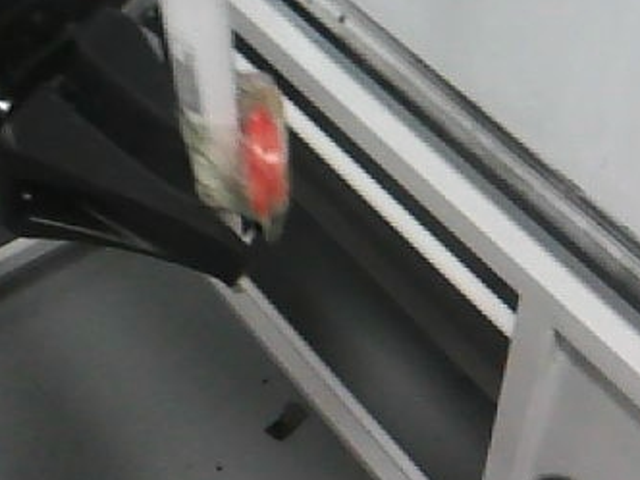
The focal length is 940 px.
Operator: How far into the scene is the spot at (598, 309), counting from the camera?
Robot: About 34.4 cm.
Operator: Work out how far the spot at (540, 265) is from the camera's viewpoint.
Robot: About 35.9 cm.
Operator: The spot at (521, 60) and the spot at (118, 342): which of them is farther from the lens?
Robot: The spot at (118, 342).
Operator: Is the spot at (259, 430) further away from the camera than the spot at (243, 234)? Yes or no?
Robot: Yes.
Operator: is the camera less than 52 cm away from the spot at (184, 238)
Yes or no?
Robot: Yes.
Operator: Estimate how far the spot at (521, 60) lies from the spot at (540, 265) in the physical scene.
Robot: About 9.0 cm.
